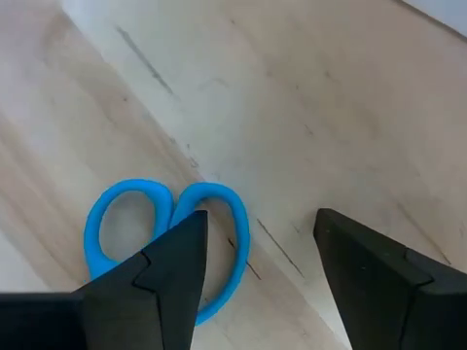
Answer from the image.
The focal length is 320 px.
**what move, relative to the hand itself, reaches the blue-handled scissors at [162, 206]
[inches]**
1.4 in to the left, 0.3 in up and 0.0 in forward

